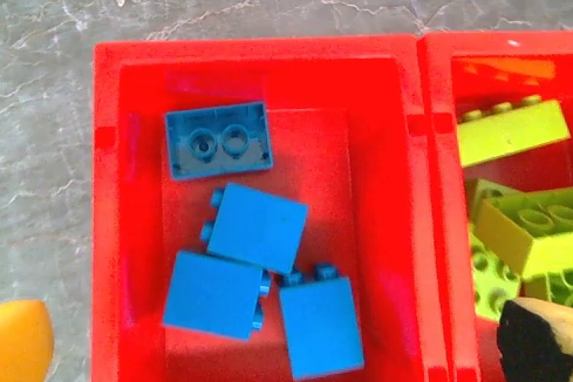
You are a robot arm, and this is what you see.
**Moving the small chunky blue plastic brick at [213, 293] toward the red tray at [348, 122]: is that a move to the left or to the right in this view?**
right

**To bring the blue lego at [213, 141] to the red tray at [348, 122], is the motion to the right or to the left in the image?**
right

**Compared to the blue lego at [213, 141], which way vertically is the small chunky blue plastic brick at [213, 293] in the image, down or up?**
down

